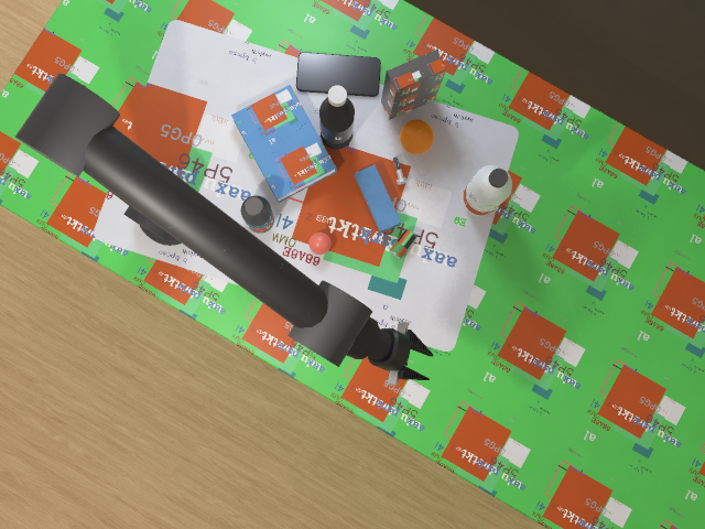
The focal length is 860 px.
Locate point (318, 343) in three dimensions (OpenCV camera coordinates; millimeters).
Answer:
(-45, 106, 1155)

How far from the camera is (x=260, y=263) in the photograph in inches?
43.80

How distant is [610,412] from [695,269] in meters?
0.31

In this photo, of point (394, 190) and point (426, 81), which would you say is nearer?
point (426, 81)

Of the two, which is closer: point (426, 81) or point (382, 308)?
point (426, 81)

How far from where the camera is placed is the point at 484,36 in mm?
2029

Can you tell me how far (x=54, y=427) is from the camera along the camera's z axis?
6.929 feet

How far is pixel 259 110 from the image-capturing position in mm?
1560

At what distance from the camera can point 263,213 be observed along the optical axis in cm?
146.2

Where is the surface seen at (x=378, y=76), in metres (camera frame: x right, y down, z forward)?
(0.048, -0.351, 1.600)

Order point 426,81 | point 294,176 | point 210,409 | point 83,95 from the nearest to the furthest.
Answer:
1. point 83,95
2. point 426,81
3. point 294,176
4. point 210,409

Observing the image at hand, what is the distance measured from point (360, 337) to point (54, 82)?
51.8cm

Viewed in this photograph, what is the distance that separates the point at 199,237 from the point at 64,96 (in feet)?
0.76

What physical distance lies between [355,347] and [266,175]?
1.540ft

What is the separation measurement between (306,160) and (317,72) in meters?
0.18

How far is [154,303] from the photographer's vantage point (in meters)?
2.15

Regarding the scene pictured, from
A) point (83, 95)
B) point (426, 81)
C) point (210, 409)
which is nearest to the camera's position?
point (83, 95)

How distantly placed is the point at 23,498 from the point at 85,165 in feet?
4.46

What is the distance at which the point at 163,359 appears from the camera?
2.14m

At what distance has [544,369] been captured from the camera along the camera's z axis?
61.06 inches

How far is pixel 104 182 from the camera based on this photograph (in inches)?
40.86

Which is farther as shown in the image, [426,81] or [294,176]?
[294,176]

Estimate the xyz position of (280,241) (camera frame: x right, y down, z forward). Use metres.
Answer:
(-0.132, -0.041, 1.567)
